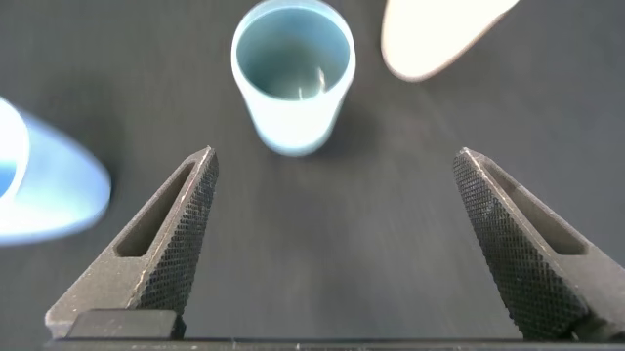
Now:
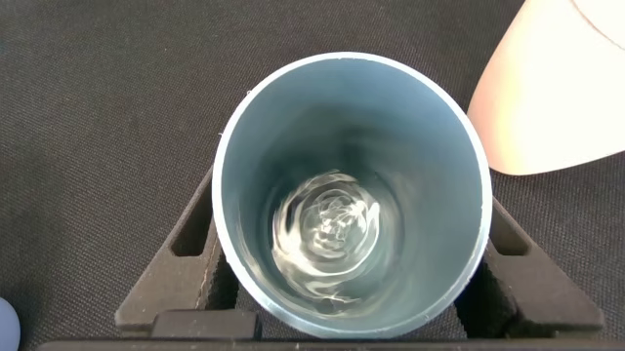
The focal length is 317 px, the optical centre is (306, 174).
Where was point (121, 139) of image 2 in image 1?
[151, 62]
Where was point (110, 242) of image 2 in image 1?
[156, 129]
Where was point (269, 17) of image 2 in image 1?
out of view
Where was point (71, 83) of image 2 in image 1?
[104, 21]
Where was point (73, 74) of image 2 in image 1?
[104, 14]
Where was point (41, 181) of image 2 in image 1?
[98, 92]
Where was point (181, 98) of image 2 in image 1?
[190, 33]
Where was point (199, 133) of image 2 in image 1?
[207, 56]
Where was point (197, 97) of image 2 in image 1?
[202, 31]
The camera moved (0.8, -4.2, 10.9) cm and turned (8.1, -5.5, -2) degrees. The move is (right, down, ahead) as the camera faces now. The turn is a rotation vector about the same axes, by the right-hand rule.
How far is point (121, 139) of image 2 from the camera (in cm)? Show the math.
In image 1: (151, 62)
Lens distortion: small
Corrected for the turn = (151, 62) rotated by (-8.1, 5.5, 2) degrees = (195, 109)
Shift in x = 195 − 121 = 74 px
Pixels from centre = 195 − 306 = -111 px
Depth = (focal length × move right − pixels from centre × move ahead) ÷ shift = (317 × 0.8 − (-111) × 10.9) ÷ 74 = (253.6 − (-1209.9)) ÷ 74 = 1463.5 ÷ 74 = 19.8 cm
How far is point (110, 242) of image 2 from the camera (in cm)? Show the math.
In image 1: (156, 129)
Lens distortion: small
Corrected for the turn = (156, 129) rotated by (-8.1, 5.5, 2) degrees = (194, 171)
Shift in x = 194 − 110 = 84 px
Pixels from centre = 194 − 306 = -112 px
Depth = (focal length × move right − pixels from centre × move ahead) ÷ shift = (317 × 0.8 − (-112) × 10.9) ÷ 84 = (253.6 − (-1220.8)) ÷ 84 = 1474.4 ÷ 84 = 17.6 cm
